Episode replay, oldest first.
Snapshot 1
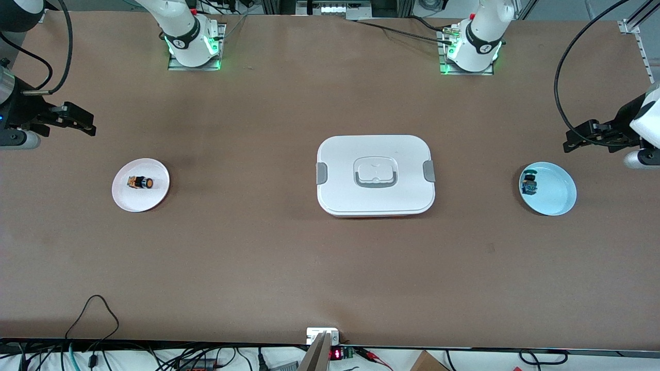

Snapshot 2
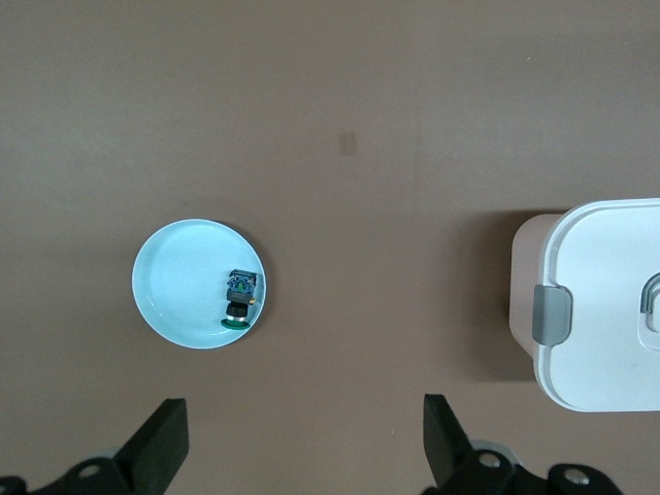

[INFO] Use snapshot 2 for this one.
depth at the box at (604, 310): 42.0 centimeters
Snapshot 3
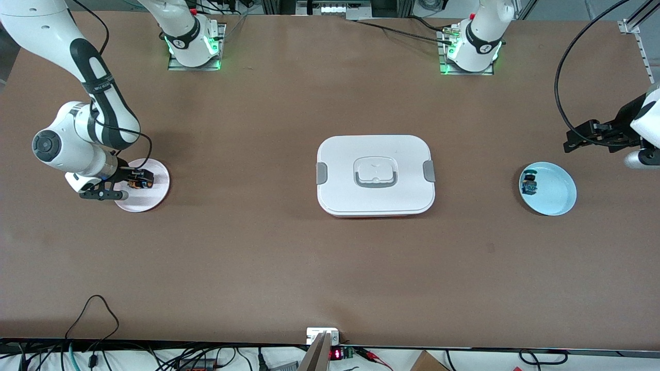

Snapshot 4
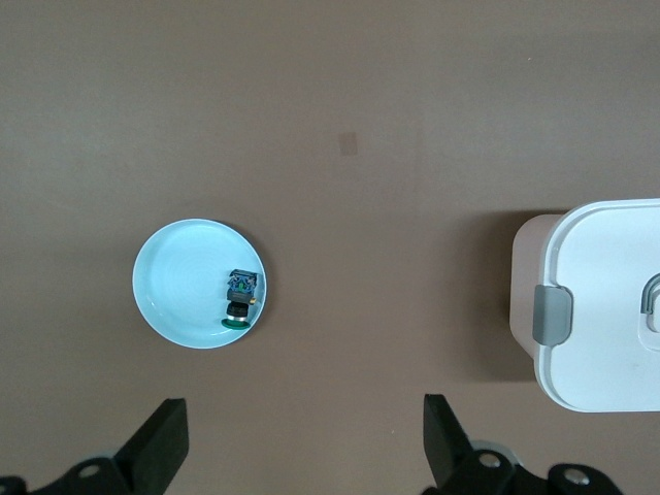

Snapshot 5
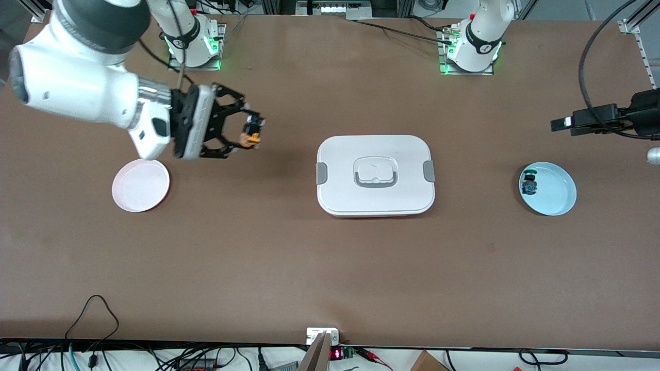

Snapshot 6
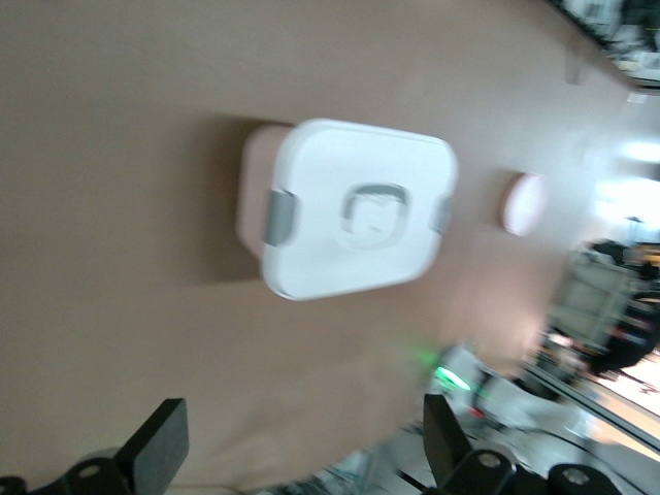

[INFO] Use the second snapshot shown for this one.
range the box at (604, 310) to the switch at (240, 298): 43.1 centimeters
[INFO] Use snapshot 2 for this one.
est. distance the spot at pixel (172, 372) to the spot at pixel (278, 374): 15.8 centimeters
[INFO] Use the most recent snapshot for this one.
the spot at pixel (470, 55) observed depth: 80.1 centimeters
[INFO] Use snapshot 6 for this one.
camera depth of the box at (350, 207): 53.8 centimeters
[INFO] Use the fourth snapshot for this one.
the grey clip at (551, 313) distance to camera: 42.0 centimeters
